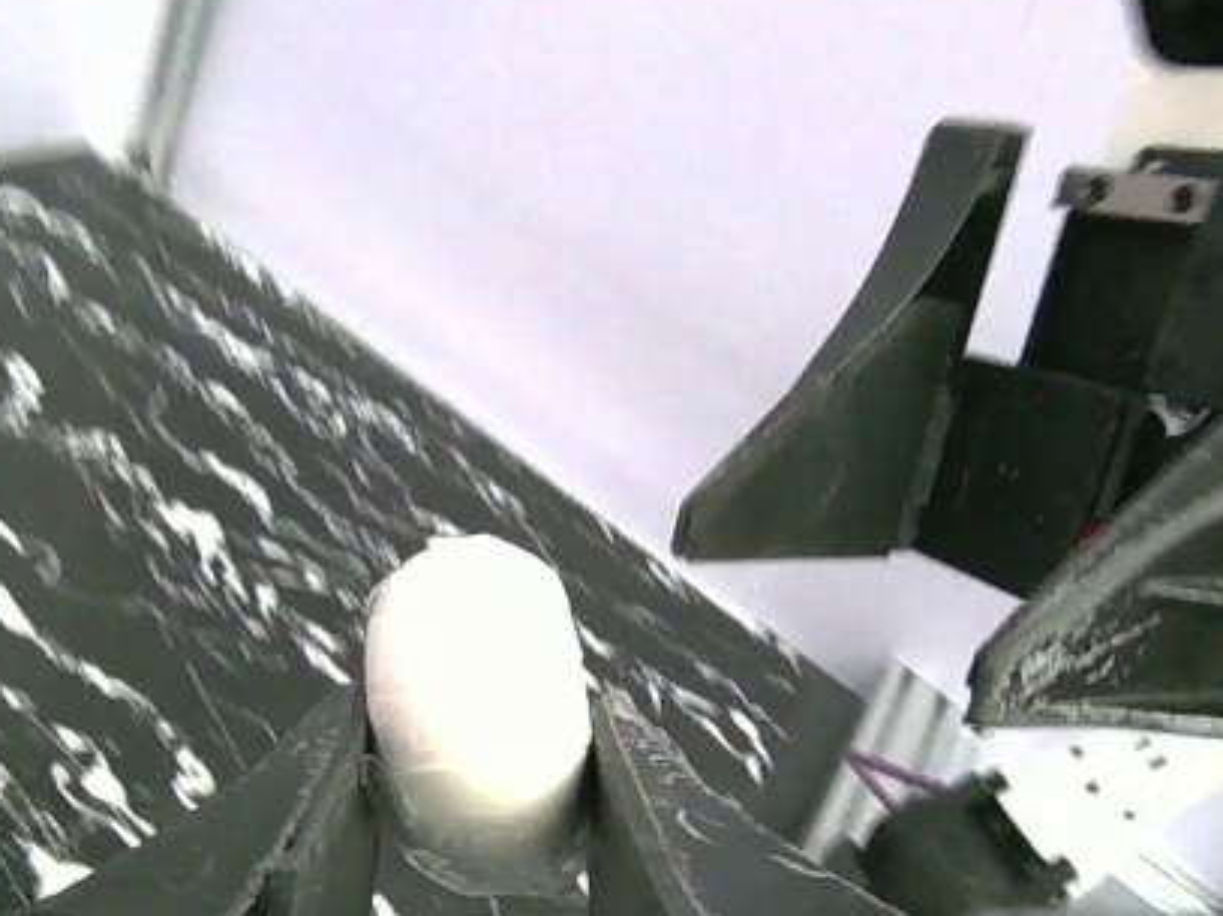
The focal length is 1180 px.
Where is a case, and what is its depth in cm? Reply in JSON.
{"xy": [473, 644], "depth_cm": 12.0}
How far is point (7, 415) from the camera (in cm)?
67.3
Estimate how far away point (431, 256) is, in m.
0.907
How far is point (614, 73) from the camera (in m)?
0.780
